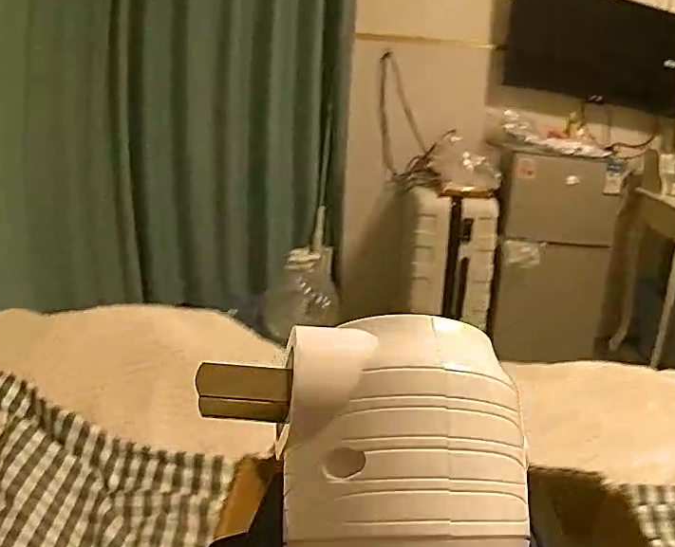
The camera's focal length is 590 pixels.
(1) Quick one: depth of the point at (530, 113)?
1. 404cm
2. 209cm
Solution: 2.
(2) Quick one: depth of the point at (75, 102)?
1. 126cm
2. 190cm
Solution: 2.
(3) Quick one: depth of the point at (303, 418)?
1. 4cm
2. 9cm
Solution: 2.
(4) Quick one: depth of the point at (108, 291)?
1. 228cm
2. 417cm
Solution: 1.
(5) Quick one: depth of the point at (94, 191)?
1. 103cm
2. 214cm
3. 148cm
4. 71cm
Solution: 2.
